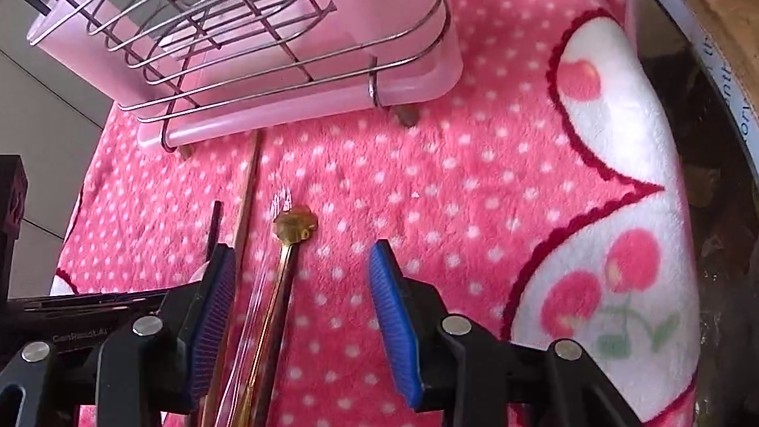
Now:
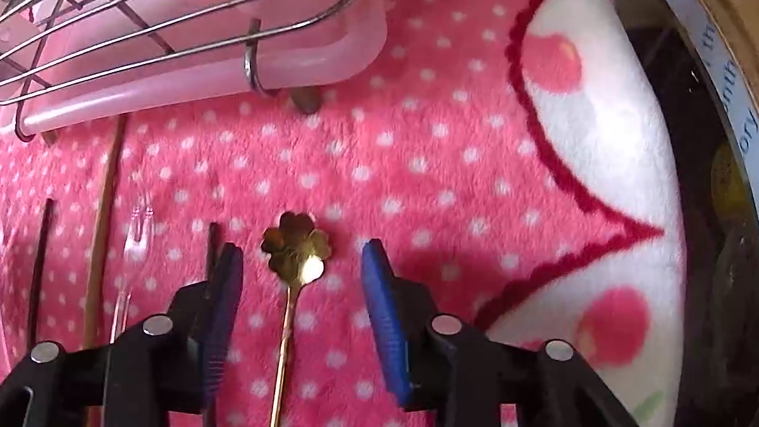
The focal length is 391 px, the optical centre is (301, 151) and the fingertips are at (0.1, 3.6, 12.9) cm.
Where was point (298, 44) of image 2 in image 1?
[402, 75]
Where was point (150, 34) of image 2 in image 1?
[299, 66]
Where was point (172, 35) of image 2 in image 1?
[314, 67]
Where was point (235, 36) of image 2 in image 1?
[361, 69]
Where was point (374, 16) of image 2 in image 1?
[453, 55]
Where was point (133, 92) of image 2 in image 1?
[277, 110]
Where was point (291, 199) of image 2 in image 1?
[400, 184]
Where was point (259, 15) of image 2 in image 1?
[376, 54]
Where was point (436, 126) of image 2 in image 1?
[499, 130]
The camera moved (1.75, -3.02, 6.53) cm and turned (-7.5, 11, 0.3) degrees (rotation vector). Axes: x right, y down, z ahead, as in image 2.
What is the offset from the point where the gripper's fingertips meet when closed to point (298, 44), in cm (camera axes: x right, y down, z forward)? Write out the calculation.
In image 1: (402, 75)
Lens distortion: too large to triangulate
Depth ≈ 14.0 cm
Right of the camera = (x − centre x) × depth / focal length = (298 − 301) × 14.0 / 391 = -0.1 cm
Down from the camera = (y − centre y) × depth / focal length = (44 − 151) × 14.0 / 391 = -3.8 cm
Offset = (right, down, depth) − fingertips = (-0.1, -3.8, 14.0) − (0.1, 3.6, 12.9) = (-0.2, -7.4, 1.1) cm
Between the fingers? no
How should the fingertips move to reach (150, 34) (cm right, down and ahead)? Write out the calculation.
In image 1: (299, 66)
Lens distortion: too large to triangulate
Depth ≈ 14.5 cm
Right of the camera ≈ -6.1 cm
Down from the camera ≈ -4.8 cm
Offset = (right, down, depth) − fingertips = (-6.1, -4.8, 14.5) − (0.1, 3.6, 12.9) = (-6.2, -8.4, 1.6) cm
Between the fingers? no
